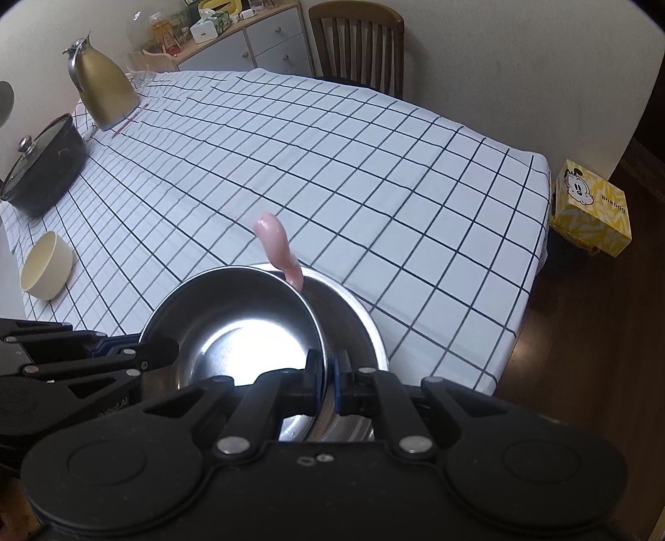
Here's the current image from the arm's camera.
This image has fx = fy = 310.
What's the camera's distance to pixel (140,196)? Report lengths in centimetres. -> 41.2
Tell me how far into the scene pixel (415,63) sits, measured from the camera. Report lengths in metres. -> 0.864
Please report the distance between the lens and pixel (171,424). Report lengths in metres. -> 0.058
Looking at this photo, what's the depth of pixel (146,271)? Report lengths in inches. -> 13.3
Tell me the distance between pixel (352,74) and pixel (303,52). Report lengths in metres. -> 0.248
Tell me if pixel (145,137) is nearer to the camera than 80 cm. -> yes
